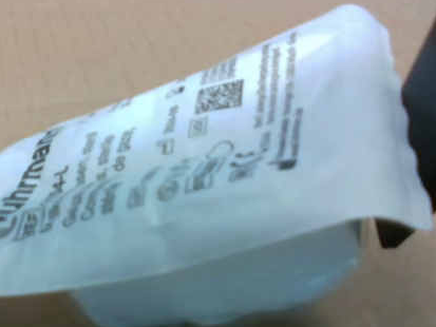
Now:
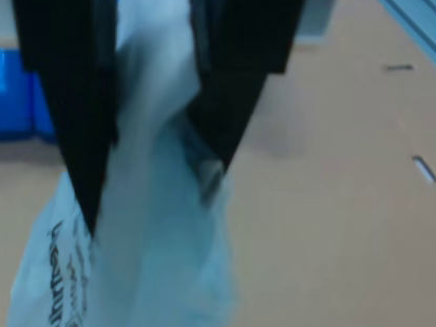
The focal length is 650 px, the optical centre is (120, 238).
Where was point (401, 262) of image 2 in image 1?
out of view
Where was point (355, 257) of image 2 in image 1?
out of view
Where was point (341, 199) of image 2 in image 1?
out of view
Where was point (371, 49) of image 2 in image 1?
out of view
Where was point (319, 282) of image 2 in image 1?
out of view
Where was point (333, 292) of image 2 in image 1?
out of view
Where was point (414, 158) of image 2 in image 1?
out of view
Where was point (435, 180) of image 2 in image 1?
out of view
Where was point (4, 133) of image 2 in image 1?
out of view
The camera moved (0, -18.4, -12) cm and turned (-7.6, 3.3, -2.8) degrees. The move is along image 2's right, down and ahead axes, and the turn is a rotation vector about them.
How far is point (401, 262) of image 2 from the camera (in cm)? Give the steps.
In image 1: out of view, so can't triangulate
Estimated depth ≈ 41.6 cm
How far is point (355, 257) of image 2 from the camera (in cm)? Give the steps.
In image 1: out of view, so can't triangulate
Estimated depth ≈ 41.5 cm
